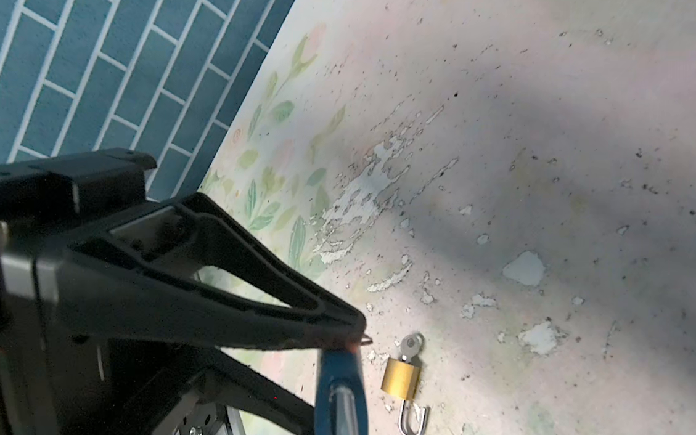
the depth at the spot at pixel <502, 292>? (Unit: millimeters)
About 226 mm.
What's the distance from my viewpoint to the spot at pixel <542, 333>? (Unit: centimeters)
About 20.3 cm.
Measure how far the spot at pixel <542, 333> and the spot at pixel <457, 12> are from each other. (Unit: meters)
About 0.237 m.
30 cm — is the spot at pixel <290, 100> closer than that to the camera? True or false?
False.
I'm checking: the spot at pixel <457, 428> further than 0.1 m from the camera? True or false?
True.
